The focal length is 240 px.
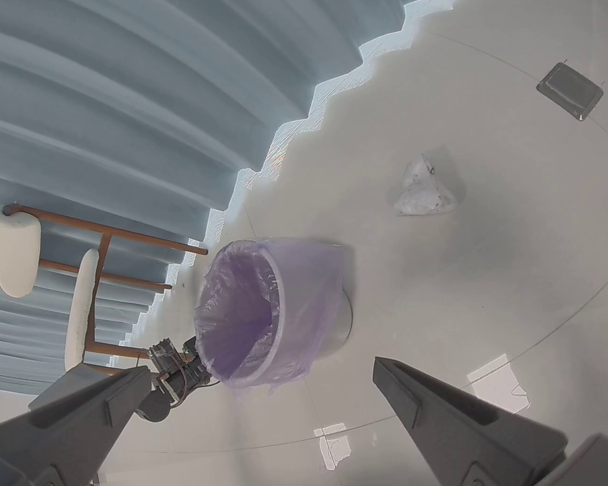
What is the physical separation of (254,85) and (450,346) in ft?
2.453

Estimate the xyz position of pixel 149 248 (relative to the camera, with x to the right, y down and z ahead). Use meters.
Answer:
(-0.621, 0.020, 0.855)

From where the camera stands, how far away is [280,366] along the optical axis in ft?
0.970

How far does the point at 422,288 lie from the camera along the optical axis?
0.421 m

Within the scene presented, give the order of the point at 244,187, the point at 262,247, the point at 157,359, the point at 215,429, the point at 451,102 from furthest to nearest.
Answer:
the point at 244,187 > the point at 215,429 > the point at 451,102 > the point at 157,359 > the point at 262,247

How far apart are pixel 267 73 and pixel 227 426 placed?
39.92 inches

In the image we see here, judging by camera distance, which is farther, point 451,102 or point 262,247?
point 451,102

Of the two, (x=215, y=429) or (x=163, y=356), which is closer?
(x=163, y=356)

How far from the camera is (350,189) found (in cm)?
57.8

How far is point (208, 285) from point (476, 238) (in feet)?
1.597

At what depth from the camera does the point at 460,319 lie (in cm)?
36.7

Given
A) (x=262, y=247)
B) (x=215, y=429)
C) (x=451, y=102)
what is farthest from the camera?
(x=215, y=429)

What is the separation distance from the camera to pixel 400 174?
506 mm

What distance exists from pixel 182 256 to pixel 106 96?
69.7cm

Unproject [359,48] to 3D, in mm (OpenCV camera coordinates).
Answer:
(182, -568, 605)

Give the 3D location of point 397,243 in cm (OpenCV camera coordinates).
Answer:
(18.6, 0.0, 47.4)

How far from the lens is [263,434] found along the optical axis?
0.519 m

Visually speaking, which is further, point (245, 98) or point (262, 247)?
point (245, 98)

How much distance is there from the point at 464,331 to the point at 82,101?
0.995m

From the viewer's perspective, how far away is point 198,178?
727 millimetres

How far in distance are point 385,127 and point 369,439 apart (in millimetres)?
676

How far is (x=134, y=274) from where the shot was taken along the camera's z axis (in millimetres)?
909

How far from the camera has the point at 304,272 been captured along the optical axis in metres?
0.342
